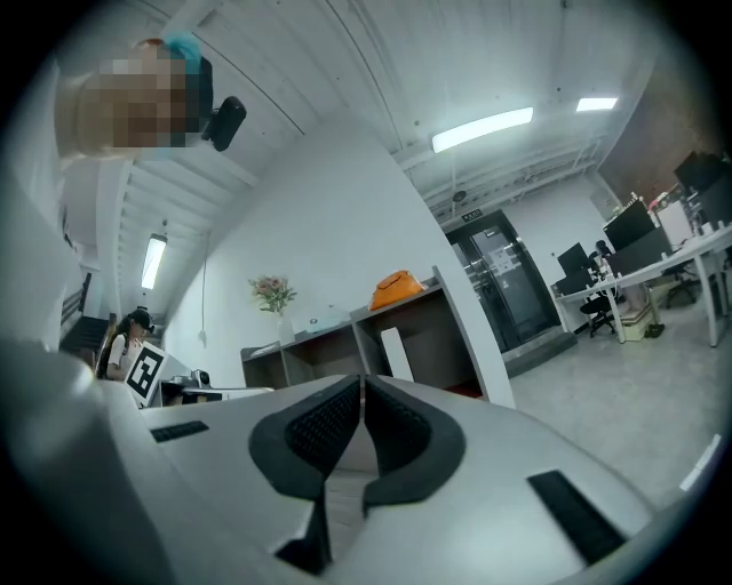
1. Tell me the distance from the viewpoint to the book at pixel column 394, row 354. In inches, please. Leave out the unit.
15.2
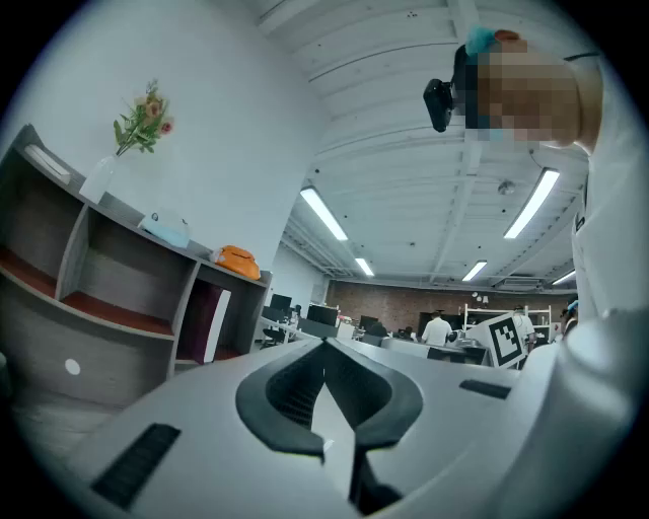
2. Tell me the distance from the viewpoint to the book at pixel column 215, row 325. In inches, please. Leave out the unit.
13.7
